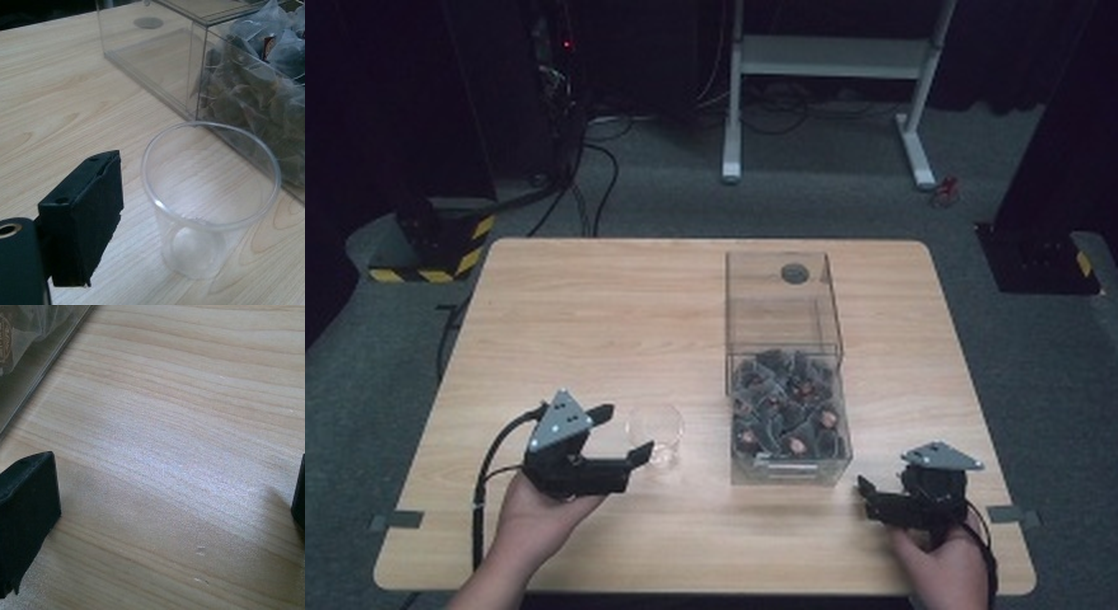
Q: Does the camera see the surface at 169,121 from a shorter distance than the surface at 178,52?
A: Nope
Q: Which has the larger distance to the camera, the surface at 144,54 or the surface at 199,37?
A: The surface at 144,54
Q: what depth is the surface at 268,88 at
Give it in millimeters.
A: 203 mm
